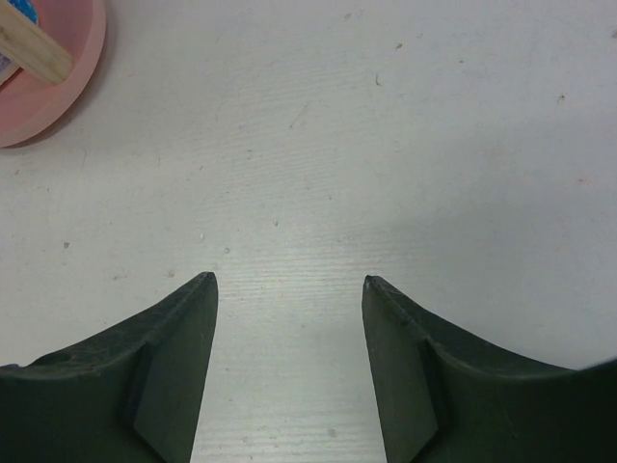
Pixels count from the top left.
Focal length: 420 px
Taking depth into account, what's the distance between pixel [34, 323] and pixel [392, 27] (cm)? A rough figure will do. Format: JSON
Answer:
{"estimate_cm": 34}
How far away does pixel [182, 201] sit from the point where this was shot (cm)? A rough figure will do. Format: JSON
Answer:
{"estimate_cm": 30}
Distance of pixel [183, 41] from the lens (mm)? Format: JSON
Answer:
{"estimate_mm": 328}
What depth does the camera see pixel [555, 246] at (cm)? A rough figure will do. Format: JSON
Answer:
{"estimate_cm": 24}
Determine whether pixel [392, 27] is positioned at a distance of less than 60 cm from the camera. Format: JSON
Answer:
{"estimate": true}
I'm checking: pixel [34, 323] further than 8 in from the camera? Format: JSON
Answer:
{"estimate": true}
